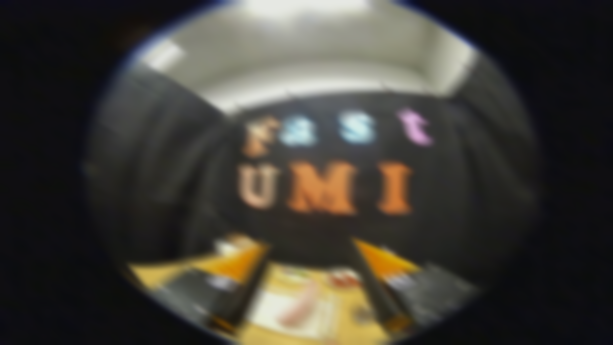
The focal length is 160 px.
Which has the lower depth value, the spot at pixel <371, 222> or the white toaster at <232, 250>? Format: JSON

{"result": "white toaster at <232, 250>"}

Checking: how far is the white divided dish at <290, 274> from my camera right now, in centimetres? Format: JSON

{"result_cm": 58.1}

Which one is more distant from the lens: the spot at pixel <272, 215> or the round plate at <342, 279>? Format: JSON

{"result": "spot at pixel <272, 215>"}

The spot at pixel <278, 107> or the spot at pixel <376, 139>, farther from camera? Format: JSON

{"result": "spot at pixel <278, 107>"}

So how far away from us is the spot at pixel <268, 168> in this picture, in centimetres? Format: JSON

{"result_cm": 94.0}

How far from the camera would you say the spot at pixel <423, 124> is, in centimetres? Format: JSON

{"result_cm": 74.7}

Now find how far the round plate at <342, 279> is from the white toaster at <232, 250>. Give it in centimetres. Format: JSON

{"result_cm": 48.9}

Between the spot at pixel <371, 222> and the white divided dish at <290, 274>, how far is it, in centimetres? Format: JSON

{"result_cm": 48.2}

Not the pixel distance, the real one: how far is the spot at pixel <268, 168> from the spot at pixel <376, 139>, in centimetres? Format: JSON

{"result_cm": 66.8}

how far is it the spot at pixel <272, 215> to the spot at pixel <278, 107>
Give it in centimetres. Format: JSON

{"result_cm": 91.6}

